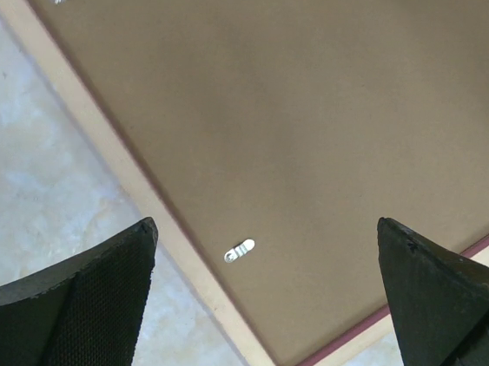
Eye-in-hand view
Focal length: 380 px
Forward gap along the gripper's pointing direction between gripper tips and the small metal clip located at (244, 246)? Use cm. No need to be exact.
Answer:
6 centimetres
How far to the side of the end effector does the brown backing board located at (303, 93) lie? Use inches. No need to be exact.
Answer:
1 inch right
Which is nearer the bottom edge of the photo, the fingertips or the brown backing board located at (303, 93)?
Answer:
the fingertips
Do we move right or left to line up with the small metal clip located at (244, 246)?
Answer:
left
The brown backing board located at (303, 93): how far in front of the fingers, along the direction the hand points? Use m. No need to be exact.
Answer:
0.14 metres
